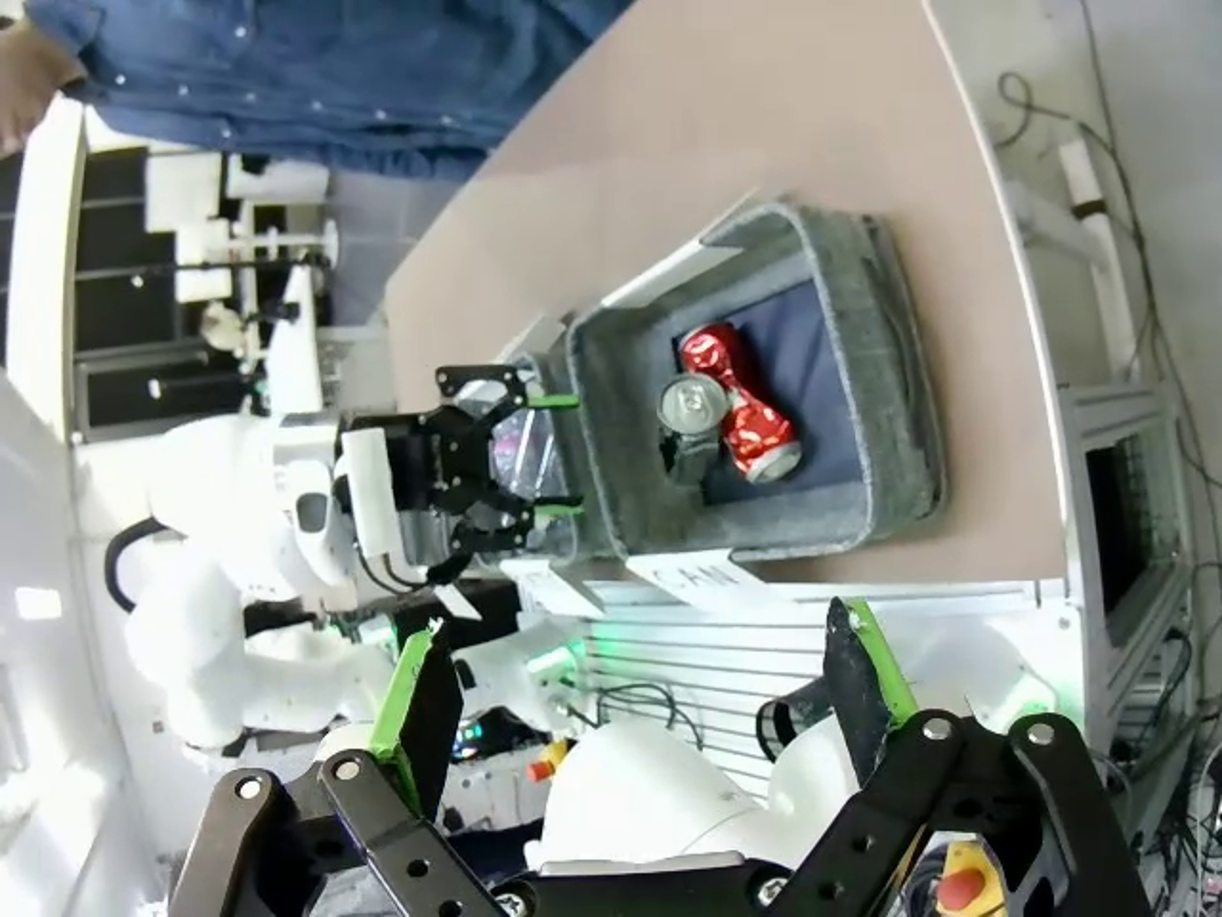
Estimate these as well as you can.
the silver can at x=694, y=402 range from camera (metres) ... 0.534
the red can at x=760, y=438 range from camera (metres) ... 0.530
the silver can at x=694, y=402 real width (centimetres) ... 5.4
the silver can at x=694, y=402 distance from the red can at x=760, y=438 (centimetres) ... 5.9
